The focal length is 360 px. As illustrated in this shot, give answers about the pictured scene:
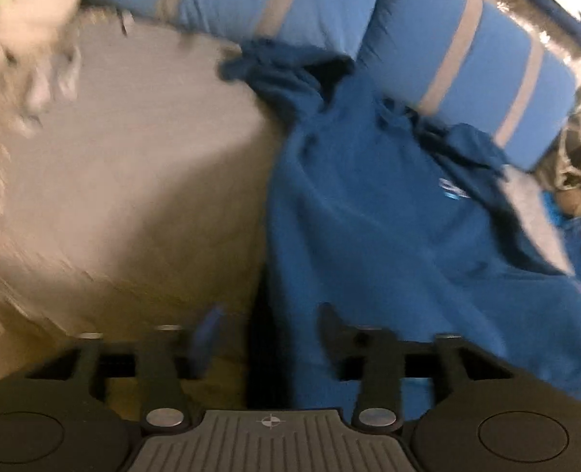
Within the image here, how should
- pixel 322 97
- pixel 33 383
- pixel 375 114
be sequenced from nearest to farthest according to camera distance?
pixel 33 383, pixel 322 97, pixel 375 114

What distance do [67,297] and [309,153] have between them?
318mm

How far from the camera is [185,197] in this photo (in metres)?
0.366

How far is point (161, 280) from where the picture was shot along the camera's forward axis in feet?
0.999

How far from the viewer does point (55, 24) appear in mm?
410

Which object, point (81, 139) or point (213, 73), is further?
point (213, 73)

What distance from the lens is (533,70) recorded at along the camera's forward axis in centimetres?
62.4

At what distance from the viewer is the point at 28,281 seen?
9.87 inches

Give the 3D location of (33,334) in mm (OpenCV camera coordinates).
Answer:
(-209, 83, 230)

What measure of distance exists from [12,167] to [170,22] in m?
0.423

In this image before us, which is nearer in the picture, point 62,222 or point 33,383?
point 33,383

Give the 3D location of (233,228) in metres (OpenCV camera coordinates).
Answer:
(-0.059, -0.007, 0.365)

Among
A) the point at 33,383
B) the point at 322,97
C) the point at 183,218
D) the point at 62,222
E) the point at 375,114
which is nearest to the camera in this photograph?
the point at 33,383

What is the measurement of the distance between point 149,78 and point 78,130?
0.538ft

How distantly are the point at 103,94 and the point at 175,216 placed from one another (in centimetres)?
23.6

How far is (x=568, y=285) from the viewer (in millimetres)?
370

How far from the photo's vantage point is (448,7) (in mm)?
565

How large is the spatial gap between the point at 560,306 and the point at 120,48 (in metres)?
0.755

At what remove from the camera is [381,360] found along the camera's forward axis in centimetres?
8.4

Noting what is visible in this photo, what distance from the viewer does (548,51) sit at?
24.22 inches

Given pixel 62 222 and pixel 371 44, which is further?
pixel 371 44

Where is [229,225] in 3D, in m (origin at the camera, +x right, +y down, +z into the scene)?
(-0.062, -0.010, 0.365)

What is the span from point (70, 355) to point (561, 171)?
3.333 feet
